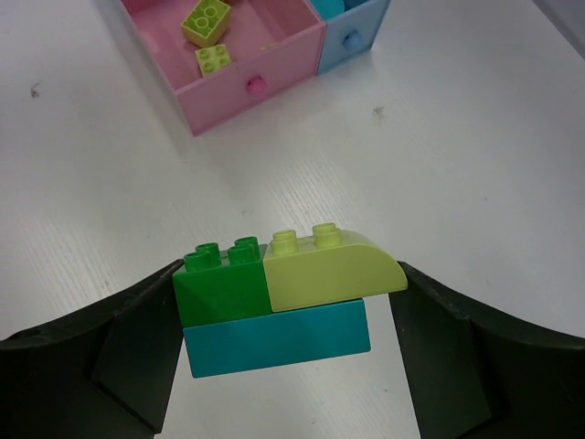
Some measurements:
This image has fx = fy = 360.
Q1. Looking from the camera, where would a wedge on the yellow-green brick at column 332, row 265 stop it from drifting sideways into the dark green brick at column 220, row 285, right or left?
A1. Left.

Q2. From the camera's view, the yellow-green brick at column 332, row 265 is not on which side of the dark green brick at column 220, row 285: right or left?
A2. Left.

